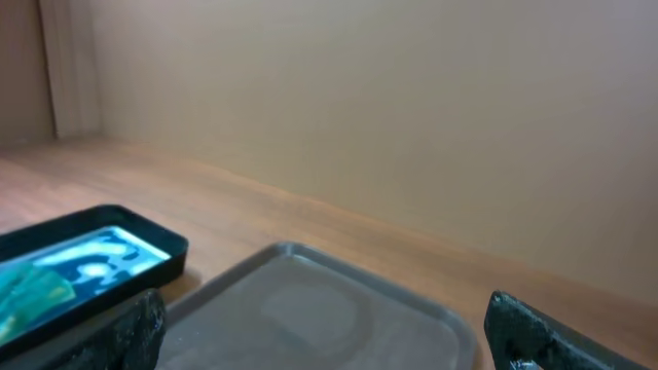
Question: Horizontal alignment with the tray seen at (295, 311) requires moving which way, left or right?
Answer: Left

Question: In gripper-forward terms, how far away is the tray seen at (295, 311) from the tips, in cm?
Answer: 22.7cm

